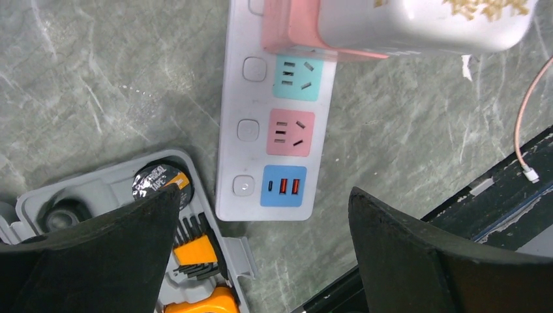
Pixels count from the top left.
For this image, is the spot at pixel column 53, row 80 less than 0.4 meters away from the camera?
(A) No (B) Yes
B
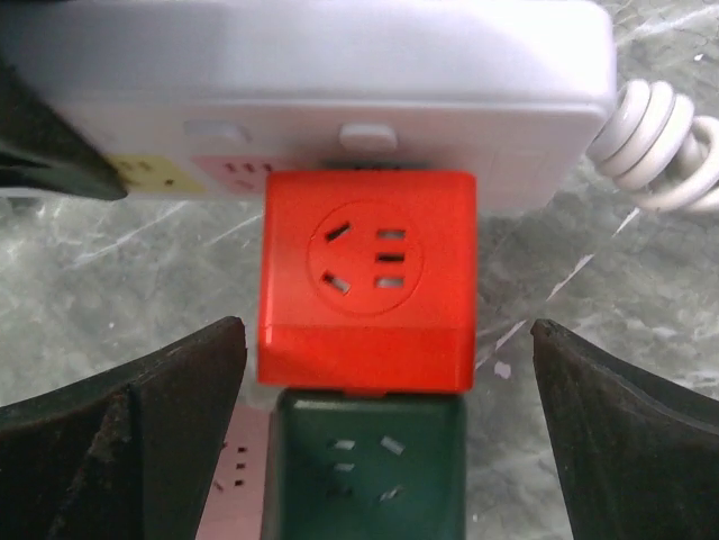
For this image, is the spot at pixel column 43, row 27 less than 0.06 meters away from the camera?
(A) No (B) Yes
A
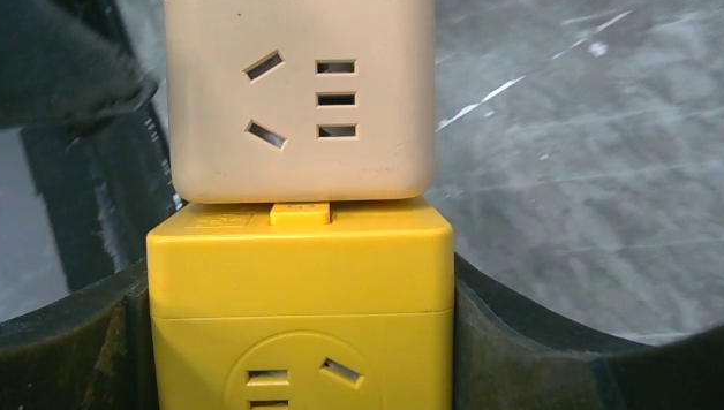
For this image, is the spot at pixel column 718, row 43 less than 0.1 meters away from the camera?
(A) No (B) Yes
A
